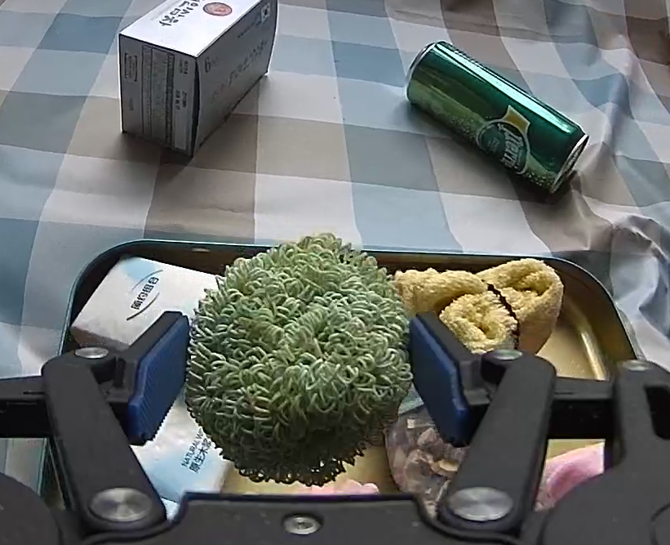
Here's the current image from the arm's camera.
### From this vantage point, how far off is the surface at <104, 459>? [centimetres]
7cm

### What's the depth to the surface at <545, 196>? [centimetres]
43cm

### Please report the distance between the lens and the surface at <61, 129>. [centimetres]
38cm

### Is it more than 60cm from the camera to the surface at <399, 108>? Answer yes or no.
no

